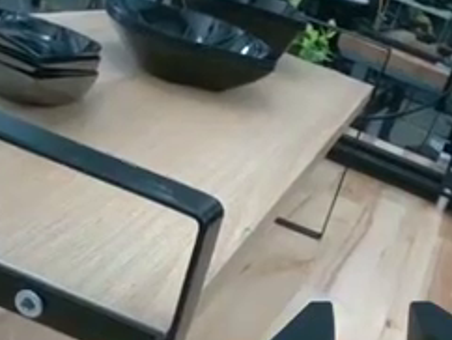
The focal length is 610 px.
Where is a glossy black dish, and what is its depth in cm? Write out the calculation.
Pixel: (193, 51)
Endpoints: (116, 25), (268, 72)
Span in the image = √((268 − 116)² + (72 − 25)²) = 159 px
True span ≈ 8.1 cm
Distance = focal length × true span / span in the image = 610 × 8.1 / 159 = 31.1 cm
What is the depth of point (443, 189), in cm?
76.2
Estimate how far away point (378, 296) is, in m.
0.51
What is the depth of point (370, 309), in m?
0.48
